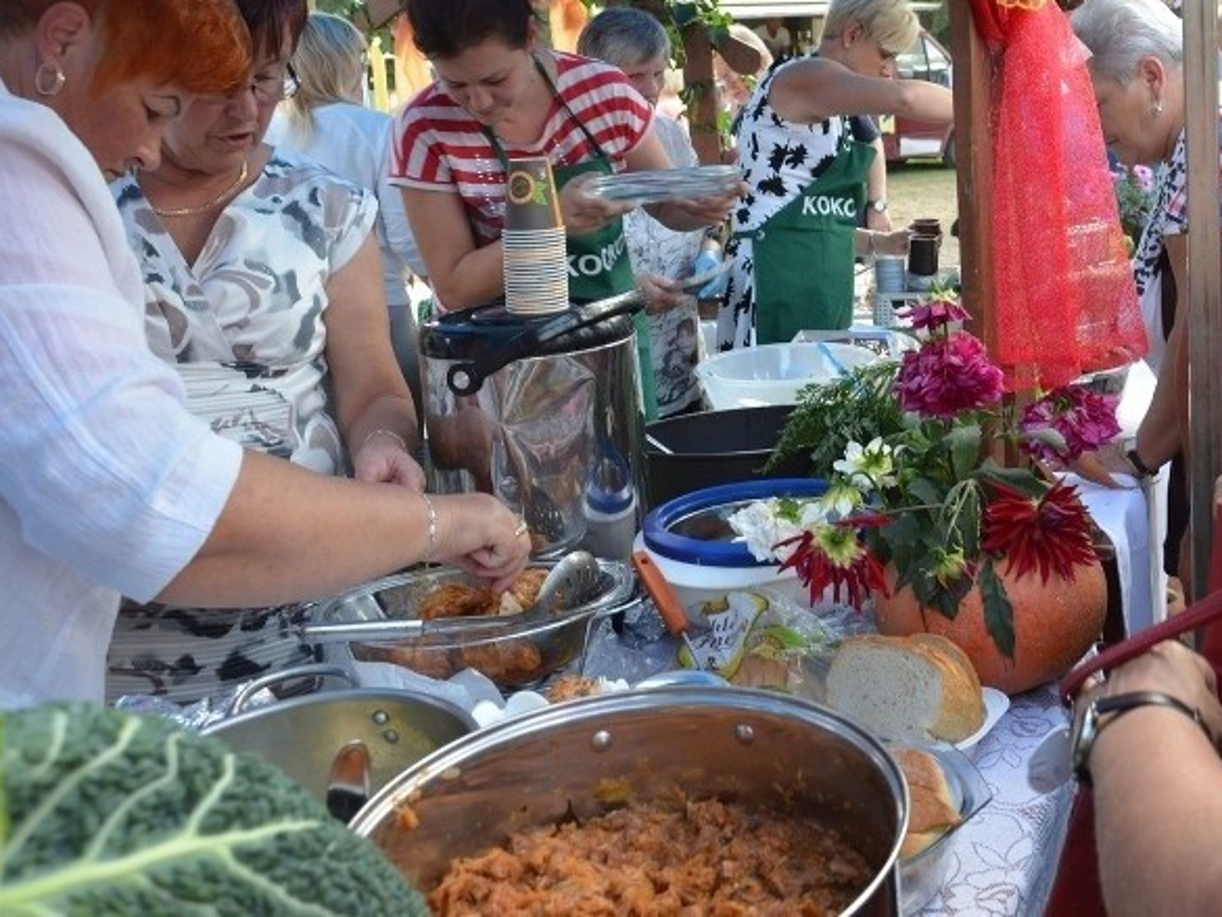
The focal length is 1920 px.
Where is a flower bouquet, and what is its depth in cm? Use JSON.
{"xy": [943, 477], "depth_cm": 185.1}
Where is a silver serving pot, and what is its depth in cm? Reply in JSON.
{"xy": [341, 734], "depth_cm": 158.5}
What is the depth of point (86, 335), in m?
1.49
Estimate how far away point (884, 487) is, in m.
1.85
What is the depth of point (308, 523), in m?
1.60
